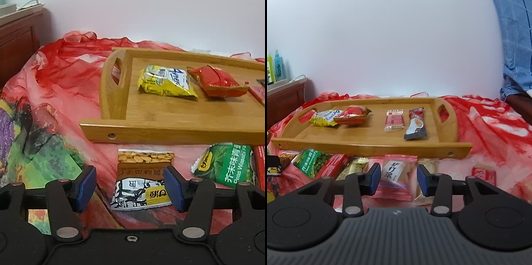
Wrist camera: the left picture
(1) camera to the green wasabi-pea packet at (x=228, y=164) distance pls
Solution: Looks like 17.9 centimetres.
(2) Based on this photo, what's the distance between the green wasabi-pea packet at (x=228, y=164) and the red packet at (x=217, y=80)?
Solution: They're about 13.2 centimetres apart.
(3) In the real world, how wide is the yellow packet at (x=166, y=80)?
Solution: I'd put it at 7.2 centimetres.
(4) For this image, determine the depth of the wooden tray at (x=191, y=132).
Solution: 20.5 centimetres from the camera.
